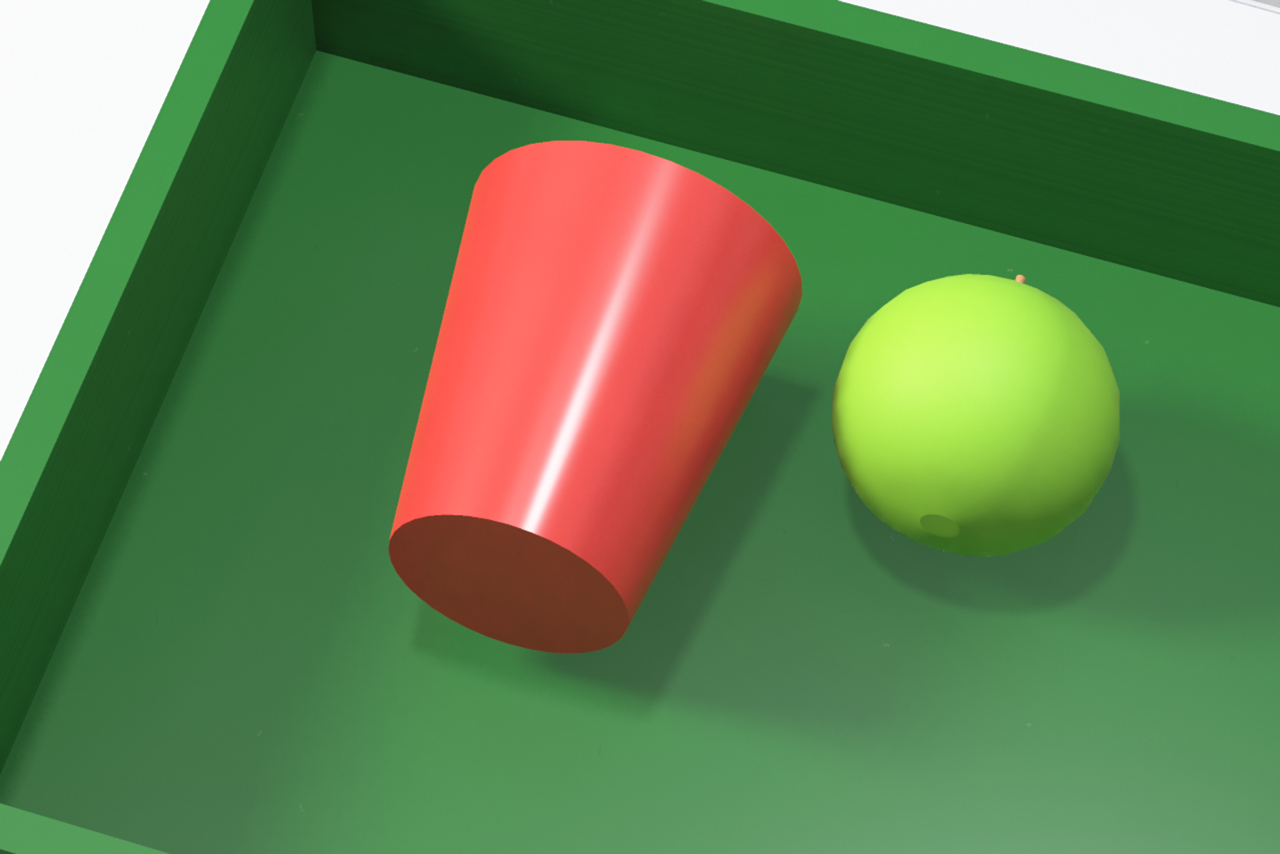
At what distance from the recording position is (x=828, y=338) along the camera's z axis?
4.008 feet

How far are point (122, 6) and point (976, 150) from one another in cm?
25.4

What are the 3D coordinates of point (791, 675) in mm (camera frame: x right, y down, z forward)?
(40, 65, 1169)

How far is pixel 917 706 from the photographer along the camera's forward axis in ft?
3.820

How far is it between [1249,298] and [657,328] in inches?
7.56

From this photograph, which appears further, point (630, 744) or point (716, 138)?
point (716, 138)

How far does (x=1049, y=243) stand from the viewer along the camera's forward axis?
4.056 feet

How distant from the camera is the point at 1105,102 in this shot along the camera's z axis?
3.854ft

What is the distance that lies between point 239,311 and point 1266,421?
0.923ft

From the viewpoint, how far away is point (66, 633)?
3.853ft

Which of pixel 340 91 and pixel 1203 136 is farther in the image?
pixel 340 91

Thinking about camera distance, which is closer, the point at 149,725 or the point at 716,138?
the point at 149,725

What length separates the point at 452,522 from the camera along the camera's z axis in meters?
1.111

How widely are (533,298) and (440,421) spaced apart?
0.128 ft

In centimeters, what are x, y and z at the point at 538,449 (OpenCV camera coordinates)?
(-2.5, 0.6, 111.0)

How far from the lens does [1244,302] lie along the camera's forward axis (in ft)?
4.030

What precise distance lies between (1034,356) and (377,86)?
231 millimetres

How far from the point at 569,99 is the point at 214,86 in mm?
119

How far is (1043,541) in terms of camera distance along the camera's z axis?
116.3cm

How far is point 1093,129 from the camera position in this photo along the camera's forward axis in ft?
3.887

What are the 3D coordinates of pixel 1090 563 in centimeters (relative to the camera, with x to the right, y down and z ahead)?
(12.0, 3.6, 118.6)
